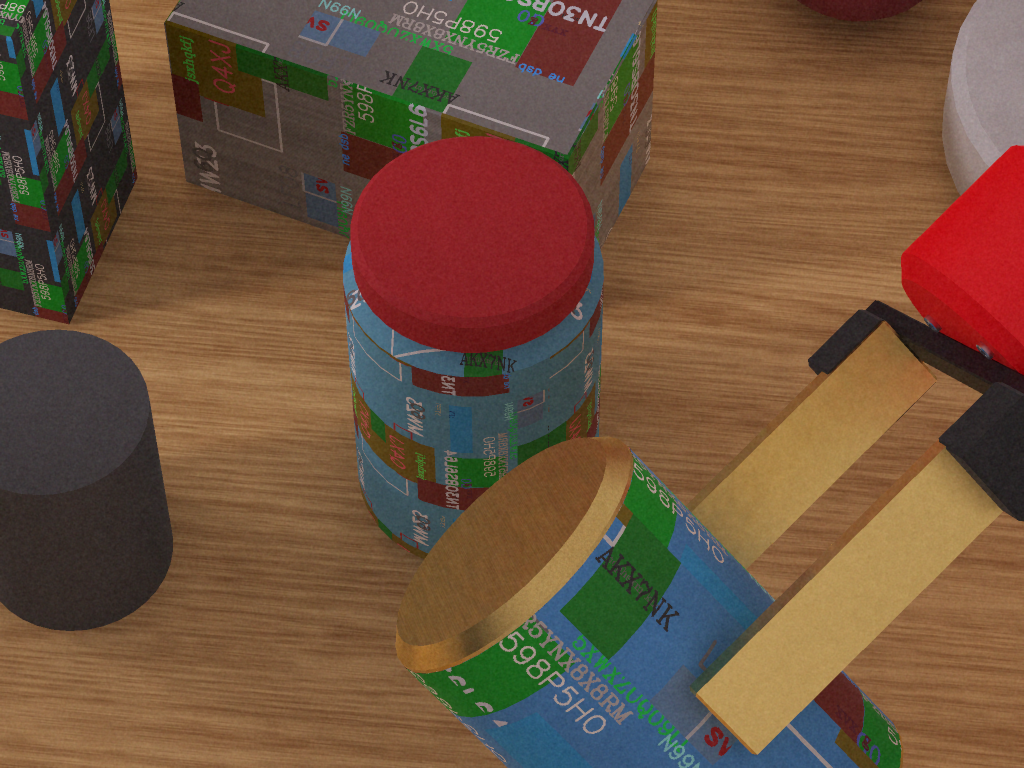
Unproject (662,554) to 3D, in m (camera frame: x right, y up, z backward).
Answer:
(0.035, -0.039, -0.724)

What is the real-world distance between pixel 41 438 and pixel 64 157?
0.351 feet

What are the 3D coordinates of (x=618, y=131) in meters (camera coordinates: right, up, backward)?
(0.032, 0.077, -0.956)

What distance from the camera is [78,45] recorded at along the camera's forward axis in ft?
3.012

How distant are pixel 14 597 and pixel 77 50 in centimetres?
16.0

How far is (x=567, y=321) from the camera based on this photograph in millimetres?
840

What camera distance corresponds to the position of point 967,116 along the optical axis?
3.199 ft

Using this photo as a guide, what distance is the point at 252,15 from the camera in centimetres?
94.2

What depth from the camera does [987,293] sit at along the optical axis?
0.734m

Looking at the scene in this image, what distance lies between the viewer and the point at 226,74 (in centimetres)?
94.9

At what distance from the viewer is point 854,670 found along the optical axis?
89.8cm

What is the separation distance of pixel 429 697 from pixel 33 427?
5.36 inches

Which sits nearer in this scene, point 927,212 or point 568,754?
point 568,754

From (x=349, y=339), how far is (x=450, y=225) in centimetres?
4.9

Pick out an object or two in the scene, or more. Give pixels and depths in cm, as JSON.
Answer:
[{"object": "cylinder", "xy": [78, 483], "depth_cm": 85.1}, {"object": "box", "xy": [402, 86], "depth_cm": 92.6}]

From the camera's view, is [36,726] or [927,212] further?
[927,212]

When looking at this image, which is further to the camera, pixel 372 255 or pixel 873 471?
pixel 873 471

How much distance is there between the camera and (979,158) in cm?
97.0
